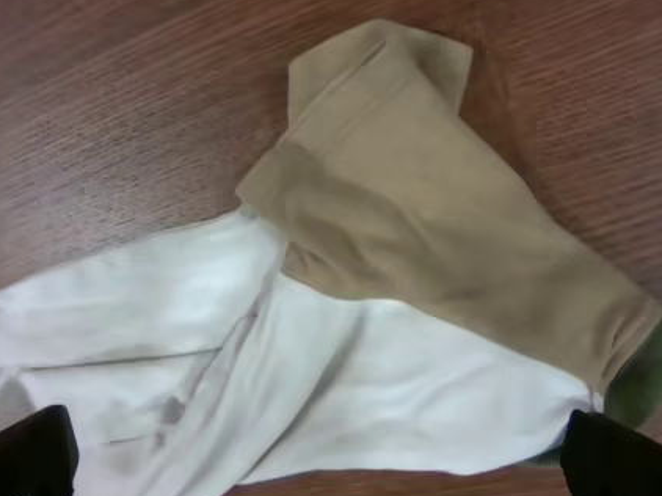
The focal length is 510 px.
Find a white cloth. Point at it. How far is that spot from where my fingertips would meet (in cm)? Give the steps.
Where the fingertips would meet: at (329, 433), depth ≈ 9.5 cm
White cloth: at (232, 380), depth ≈ 20.4 cm
Forward = object depth − fingertip depth = 20.4 − 9.5 = 10.9 cm
Right of the fingertips ≈ -3.9 cm
Down from the fingertips ≈ 1.9 cm
Distance = √(forward² + right² + down²) = √(10.9² + (-3.9)² + 1.9²) = 11.7 cm
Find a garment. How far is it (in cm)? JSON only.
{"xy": [253, 349], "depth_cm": 20.4}
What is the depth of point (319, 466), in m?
0.21
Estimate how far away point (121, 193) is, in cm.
21.8
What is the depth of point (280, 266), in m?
0.20
